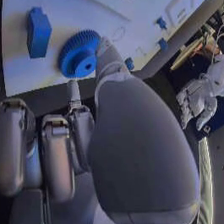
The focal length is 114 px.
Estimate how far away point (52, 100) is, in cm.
19.7
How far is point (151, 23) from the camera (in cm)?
18.1
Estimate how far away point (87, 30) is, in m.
0.12
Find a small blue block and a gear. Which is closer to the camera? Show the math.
Small blue block: pixel (38, 32), depth ≈ 6.1 cm
Gear: pixel (79, 52), depth ≈ 12.1 cm
Comparison: 6.1 < 12.1
Answer: small blue block
